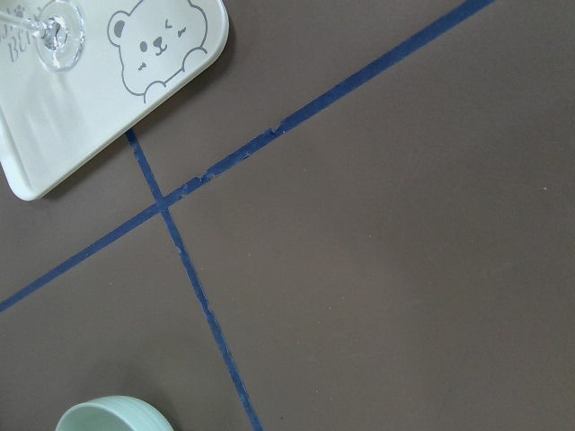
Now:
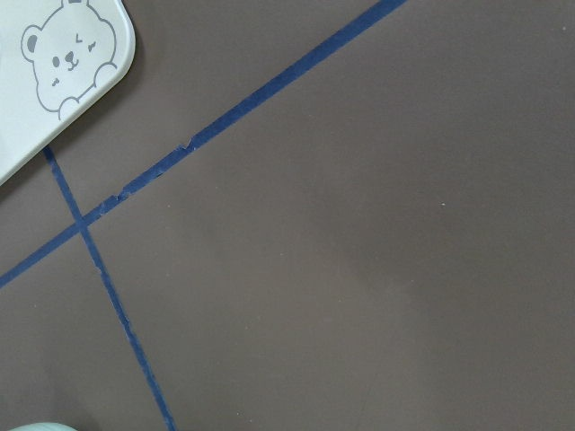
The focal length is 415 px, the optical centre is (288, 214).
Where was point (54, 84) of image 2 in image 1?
[140, 69]
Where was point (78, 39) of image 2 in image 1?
[168, 25]
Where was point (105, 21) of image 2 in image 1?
[197, 8]
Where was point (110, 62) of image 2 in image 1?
[201, 47]
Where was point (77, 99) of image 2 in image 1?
[164, 83]
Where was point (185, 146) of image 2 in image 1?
[274, 130]
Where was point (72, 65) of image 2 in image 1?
[160, 50]
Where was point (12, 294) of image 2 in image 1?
[87, 271]
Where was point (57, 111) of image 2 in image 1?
[143, 95]
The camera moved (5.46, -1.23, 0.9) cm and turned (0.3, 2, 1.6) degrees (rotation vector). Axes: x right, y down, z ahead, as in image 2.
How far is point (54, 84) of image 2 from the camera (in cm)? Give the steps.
Match in image 1: (140, 69)
Lens distortion: small
With the camera's turn undone = (140, 69) rotated by (-0.3, -2, -1.6) degrees = (120, 74)
Disparity in x = 120 - 54 = 66 px
Pixels from centre = 120 - 288 = -168 px
Depth = (focal length * move right - pixels from centre * move ahead) / disparity = (415 * 5.46 - (-168) * 0.9) / 66 = (2265.9 - (-151.2)) / 66 = 2417.1 / 66 = 36.6 cm
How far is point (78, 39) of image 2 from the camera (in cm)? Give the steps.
Match in image 1: (168, 25)
Lens distortion: small
With the camera's turn undone = (168, 25) rotated by (-0.3, -2, -1.6) degrees = (147, 29)
Disparity in x = 147 - 78 = 69 px
Pixels from centre = 147 - 288 = -141 px
Depth = (focal length * move right - pixels from centre * move ahead) / disparity = (415 * 5.46 - (-141) * 0.9) / 69 = (2265.9 - (-126.9)) / 69 = 2392.8 / 69 = 34.7 cm
